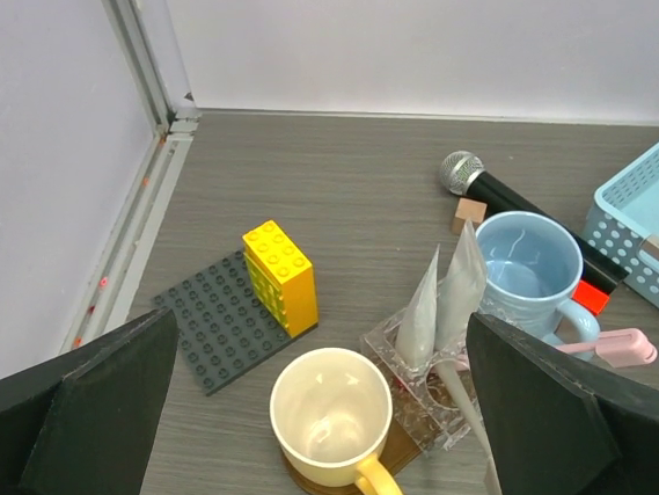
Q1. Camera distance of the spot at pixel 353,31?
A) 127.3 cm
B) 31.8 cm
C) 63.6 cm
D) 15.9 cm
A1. C

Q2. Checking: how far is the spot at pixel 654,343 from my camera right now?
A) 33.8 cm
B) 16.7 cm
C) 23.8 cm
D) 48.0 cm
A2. D

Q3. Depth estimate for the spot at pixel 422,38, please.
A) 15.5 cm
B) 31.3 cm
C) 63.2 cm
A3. C

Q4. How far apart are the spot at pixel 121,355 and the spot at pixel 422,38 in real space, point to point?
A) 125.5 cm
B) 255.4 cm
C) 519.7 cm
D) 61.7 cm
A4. D

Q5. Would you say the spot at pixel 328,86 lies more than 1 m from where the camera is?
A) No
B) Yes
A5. A

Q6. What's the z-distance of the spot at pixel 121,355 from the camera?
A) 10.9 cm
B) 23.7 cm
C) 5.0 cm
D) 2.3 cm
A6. A

